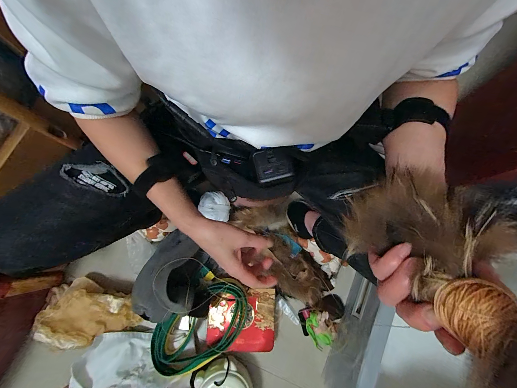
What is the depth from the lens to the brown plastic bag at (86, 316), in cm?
57.9
